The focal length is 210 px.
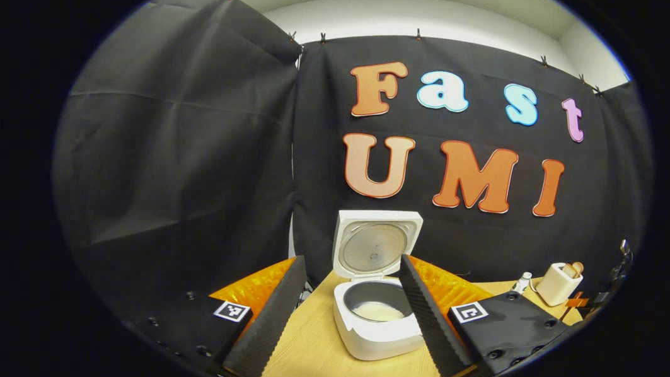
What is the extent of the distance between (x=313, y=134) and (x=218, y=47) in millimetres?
662

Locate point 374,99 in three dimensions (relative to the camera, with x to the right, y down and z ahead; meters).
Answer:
(0.175, -0.462, 0.824)

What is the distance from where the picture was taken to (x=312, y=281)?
112.0 cm

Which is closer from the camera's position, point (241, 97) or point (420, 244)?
point (241, 97)

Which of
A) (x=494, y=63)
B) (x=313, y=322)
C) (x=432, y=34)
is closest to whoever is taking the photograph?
(x=313, y=322)

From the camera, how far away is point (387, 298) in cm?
51.3

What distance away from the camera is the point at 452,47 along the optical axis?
0.625 m

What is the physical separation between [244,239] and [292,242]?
37.9 cm

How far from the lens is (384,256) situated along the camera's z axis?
0.528 meters

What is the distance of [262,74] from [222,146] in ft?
1.378

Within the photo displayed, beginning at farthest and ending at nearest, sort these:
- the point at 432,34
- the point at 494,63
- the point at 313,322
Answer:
the point at 432,34, the point at 494,63, the point at 313,322

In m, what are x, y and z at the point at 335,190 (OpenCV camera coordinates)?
(-0.001, 0.009, 0.988)

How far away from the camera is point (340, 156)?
3.128 feet

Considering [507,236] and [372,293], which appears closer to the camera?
[372,293]

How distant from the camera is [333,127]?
950mm

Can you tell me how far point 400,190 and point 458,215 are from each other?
287mm

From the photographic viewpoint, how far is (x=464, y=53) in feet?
1.985

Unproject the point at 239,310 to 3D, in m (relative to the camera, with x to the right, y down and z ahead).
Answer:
(-0.045, 0.064, 0.069)

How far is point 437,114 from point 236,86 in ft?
2.727

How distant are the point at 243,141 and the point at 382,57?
0.791 meters

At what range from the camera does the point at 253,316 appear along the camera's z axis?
7.2cm

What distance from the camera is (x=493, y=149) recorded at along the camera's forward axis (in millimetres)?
631

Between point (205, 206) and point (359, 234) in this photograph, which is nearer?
point (359, 234)
